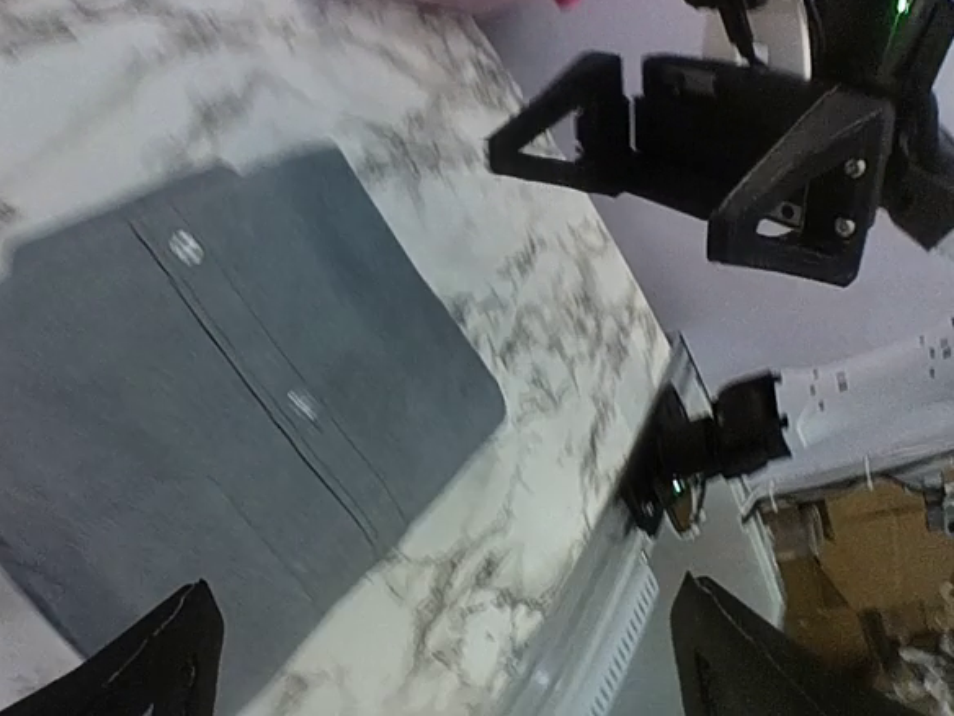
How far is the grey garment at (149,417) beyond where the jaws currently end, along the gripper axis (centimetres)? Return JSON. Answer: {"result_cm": 10.3}
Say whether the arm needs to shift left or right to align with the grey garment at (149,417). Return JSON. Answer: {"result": "left"}
